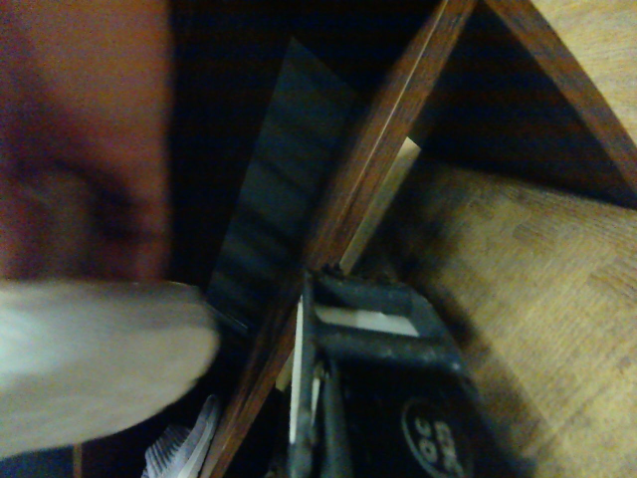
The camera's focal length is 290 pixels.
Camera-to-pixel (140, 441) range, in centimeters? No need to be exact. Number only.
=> 33
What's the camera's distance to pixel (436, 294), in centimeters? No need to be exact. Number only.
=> 22
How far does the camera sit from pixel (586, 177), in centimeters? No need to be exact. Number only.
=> 13
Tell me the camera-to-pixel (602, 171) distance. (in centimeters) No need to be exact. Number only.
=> 12
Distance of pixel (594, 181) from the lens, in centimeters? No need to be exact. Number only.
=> 13
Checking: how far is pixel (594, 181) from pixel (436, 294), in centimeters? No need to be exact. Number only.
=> 12
